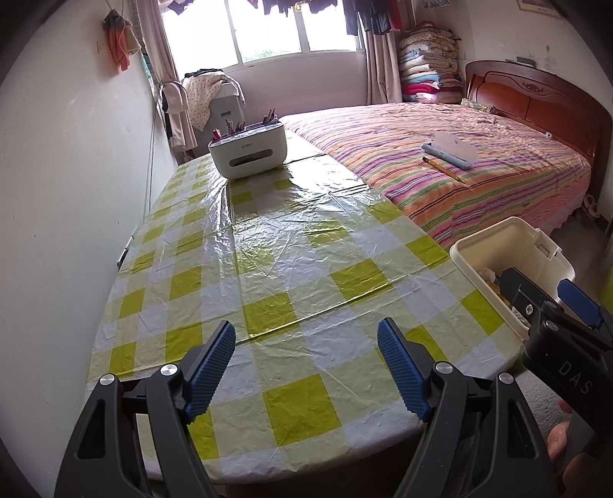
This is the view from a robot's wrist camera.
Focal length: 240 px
The estimated depth of pixel (500, 331) from the camera is 179 millimeters.
The estimated depth of the table at (268, 245) from the camera is 355 millimeters.
Ranking the blue case at (448, 153) and pixel (466, 337) by depth, the farther comes out as the blue case at (448, 153).
The organiser at (249, 153) appears at a camera distance of 530 millimeters.
Going straight from the table at (268, 245) to the blue case at (448, 153) covers 522 millimeters.
Comparing pixel (397, 153) with pixel (332, 200), the object at greater depth is pixel (397, 153).
Checking pixel (329, 169) against pixel (269, 352), the one with less depth is pixel (269, 352).
Measured from the camera, pixel (306, 462) is 138 millimeters away.
